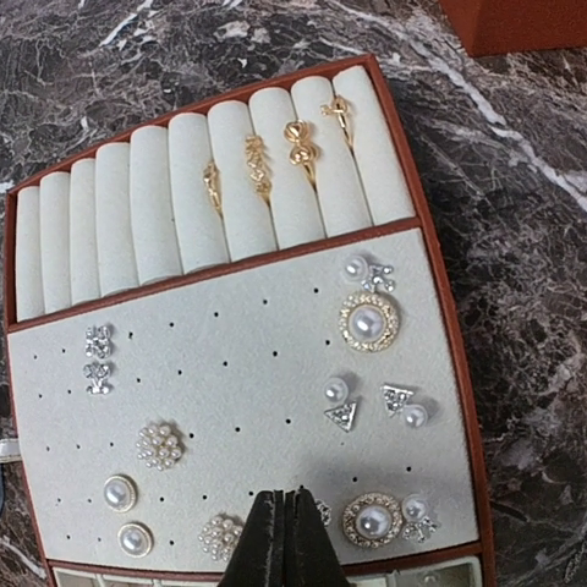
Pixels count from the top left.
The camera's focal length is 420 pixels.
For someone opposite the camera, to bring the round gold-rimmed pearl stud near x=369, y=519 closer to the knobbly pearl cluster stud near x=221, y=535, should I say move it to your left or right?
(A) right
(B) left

(A)

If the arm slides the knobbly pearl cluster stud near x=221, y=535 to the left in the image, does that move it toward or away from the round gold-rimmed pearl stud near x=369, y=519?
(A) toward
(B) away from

(B)

